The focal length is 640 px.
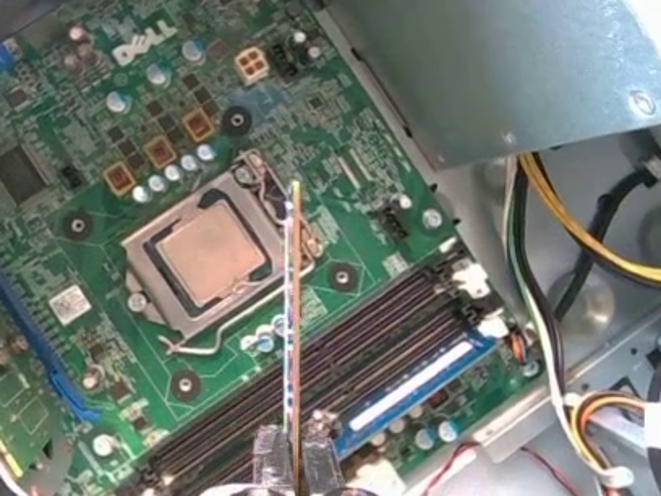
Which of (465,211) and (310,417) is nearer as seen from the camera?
(310,417)

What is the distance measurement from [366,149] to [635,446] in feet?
0.459

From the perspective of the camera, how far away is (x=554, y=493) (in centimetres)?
29.8

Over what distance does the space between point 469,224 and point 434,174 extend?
26 mm

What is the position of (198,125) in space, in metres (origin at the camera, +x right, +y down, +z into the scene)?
(-0.051, -0.047, 0.242)

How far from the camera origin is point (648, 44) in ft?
0.420

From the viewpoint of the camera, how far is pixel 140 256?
241 mm

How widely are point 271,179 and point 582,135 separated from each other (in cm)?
12.0

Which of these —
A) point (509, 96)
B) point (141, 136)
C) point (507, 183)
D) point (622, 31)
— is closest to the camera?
point (622, 31)

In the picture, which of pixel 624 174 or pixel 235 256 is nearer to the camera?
pixel 235 256

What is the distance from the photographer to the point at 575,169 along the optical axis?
289mm

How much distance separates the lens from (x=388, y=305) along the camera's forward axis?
25.9 cm

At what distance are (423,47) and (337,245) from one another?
86 millimetres

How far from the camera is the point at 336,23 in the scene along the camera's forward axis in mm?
266

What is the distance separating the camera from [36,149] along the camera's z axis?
23.7cm

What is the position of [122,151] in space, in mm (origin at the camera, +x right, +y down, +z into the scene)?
(-81, -38, 243)

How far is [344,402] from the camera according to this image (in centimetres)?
25.3

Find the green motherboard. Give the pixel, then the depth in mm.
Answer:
(63, 213), 240 mm
